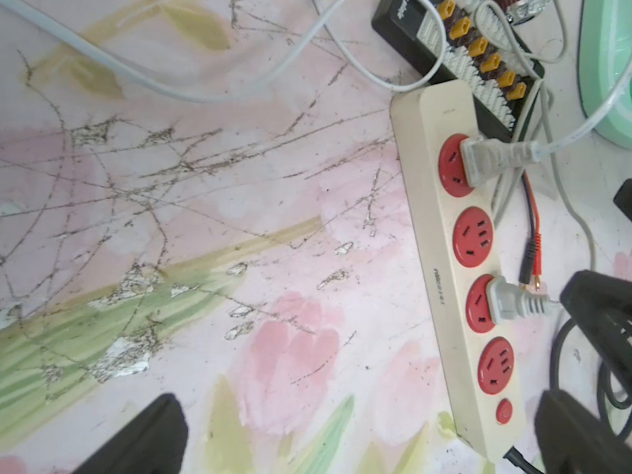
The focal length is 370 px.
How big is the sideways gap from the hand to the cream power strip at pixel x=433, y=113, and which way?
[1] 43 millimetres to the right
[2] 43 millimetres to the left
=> 1
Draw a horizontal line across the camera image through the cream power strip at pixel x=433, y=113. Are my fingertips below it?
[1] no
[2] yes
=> 2
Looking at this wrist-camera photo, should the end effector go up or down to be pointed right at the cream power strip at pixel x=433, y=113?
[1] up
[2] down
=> 1
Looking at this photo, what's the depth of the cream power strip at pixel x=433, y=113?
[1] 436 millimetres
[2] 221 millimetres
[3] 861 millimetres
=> 2
